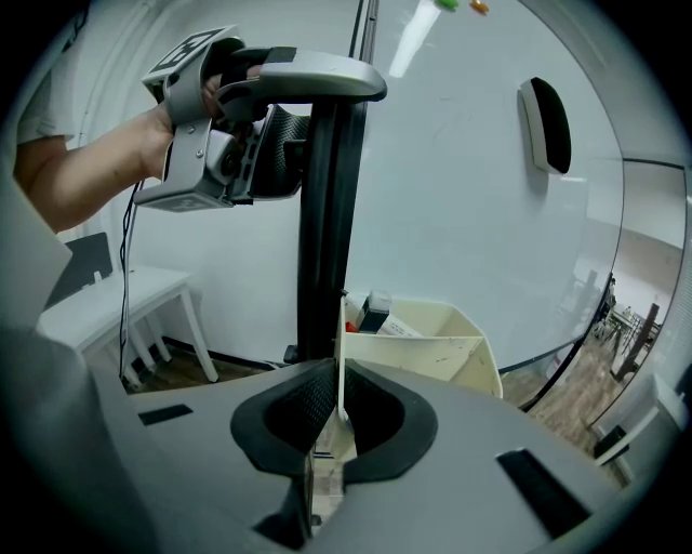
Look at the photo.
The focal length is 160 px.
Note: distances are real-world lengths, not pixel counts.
Point (233, 359) and point (334, 222) sit about 1323 mm from each other.
In the comparison between point (214, 261) and point (233, 359), the closer to the camera is point (214, 261).
The depth of point (228, 259) is 692 mm.
A straight line from point (214, 261) to point (228, 259) would be 94 mm long.
Relative to the camera, point (334, 222) sits at a depth of 111 mm.
Relative to the camera, point (304, 256) sits at a depth of 117 mm.
The depth of point (209, 343) is 913 mm.
